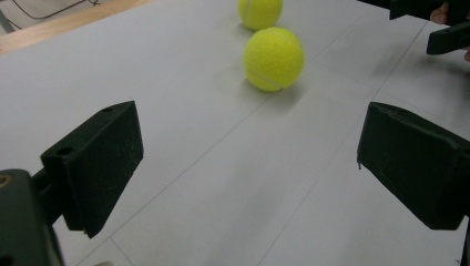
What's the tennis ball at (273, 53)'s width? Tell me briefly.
Around 6.1cm, I'd say.
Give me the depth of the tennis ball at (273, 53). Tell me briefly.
23.3cm, roughly.
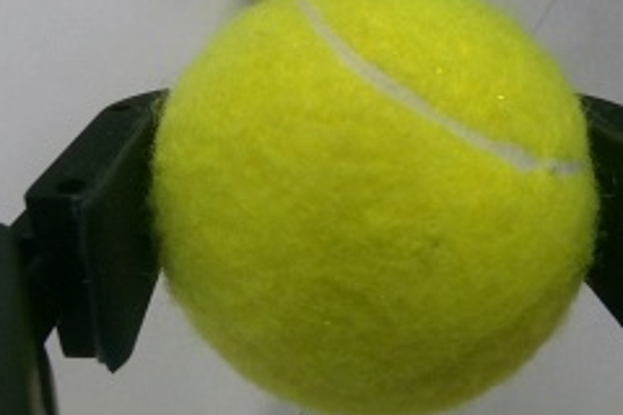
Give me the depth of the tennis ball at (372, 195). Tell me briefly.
7.1cm, roughly.
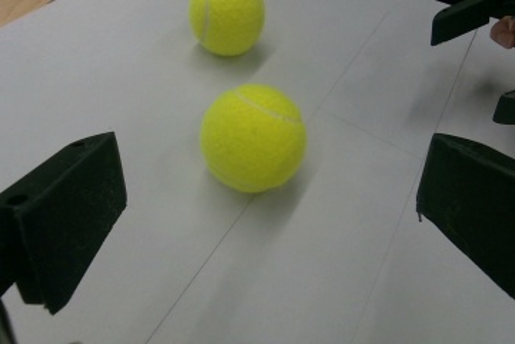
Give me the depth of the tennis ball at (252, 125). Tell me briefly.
16.7cm, roughly.
